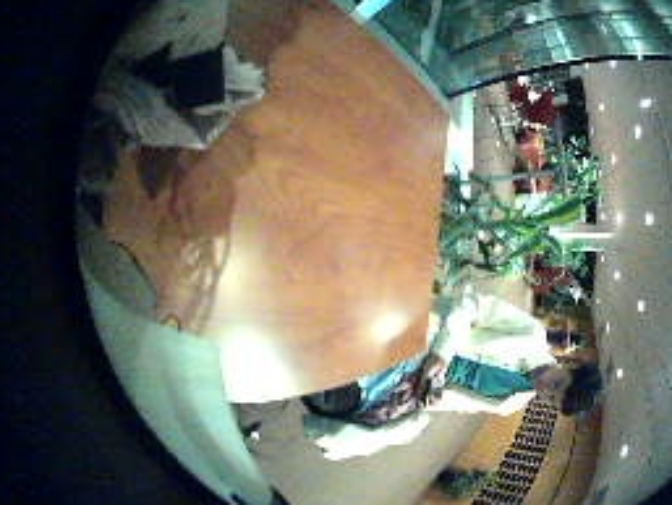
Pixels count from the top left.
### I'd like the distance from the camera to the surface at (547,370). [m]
About 0.389 meters.

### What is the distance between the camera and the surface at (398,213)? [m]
About 0.330 meters.

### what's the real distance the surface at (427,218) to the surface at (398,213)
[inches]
About 3.4 inches.

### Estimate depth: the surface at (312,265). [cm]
About 27.1 centimeters.

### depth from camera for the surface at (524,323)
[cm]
About 51.7 centimeters.

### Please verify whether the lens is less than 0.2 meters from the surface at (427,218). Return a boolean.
False

